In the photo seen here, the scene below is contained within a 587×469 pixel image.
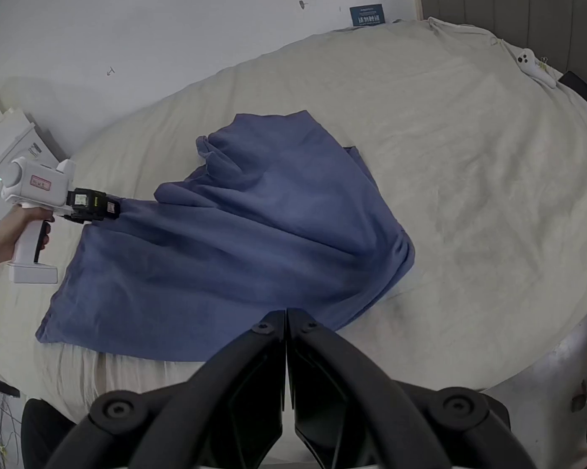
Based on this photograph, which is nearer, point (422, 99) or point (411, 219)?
point (411, 219)

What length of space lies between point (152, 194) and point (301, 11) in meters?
1.04

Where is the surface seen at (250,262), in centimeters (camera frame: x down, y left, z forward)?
(2.6, 3.9, 21.8)

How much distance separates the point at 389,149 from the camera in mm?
283

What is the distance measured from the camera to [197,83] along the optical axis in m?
0.81

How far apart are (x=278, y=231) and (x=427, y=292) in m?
0.15

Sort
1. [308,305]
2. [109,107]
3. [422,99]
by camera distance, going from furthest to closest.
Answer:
1. [109,107]
2. [422,99]
3. [308,305]

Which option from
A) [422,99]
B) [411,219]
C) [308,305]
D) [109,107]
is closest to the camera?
[308,305]

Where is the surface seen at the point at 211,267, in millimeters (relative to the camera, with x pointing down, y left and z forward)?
(34, 80, 226)

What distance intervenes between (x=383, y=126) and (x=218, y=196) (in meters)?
0.25

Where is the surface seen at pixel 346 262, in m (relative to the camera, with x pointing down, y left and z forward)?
(0.025, -0.046, 0.207)

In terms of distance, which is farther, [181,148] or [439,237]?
[181,148]

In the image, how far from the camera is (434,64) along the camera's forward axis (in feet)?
1.28

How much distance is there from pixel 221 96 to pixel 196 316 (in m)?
0.58

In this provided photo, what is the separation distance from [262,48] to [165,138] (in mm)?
746

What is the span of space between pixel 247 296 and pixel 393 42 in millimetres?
801

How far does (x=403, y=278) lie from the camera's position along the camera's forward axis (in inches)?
7.67

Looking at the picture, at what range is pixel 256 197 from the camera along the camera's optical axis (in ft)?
0.84

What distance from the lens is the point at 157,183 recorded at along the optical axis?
0.38 metres

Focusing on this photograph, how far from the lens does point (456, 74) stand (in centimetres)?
34.7

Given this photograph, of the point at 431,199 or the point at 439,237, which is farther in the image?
the point at 431,199

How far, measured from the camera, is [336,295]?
0.641 ft

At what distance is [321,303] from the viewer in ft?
0.65
